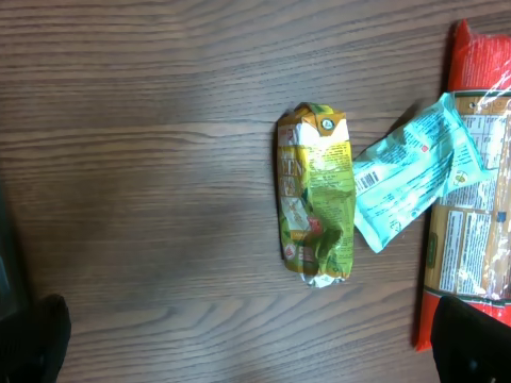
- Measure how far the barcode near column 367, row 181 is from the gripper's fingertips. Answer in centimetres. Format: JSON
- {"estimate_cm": 23.3}
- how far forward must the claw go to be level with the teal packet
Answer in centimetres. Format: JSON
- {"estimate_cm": 20.5}
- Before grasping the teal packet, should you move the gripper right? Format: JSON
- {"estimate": true}
